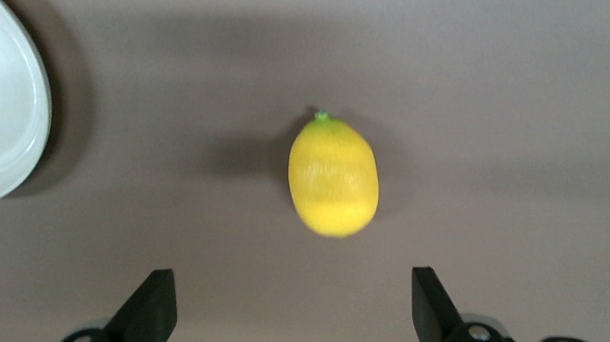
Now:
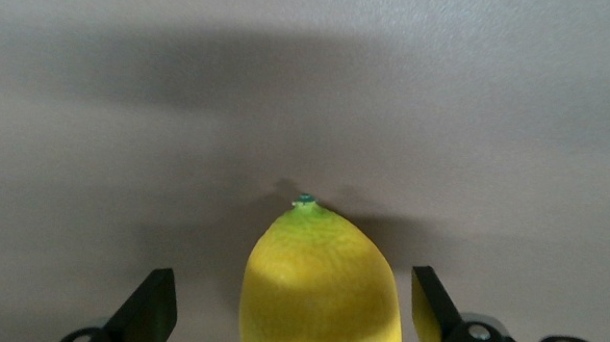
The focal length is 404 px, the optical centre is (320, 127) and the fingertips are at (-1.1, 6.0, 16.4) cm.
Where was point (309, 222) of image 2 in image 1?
[325, 123]
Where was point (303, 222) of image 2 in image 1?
[322, 124]
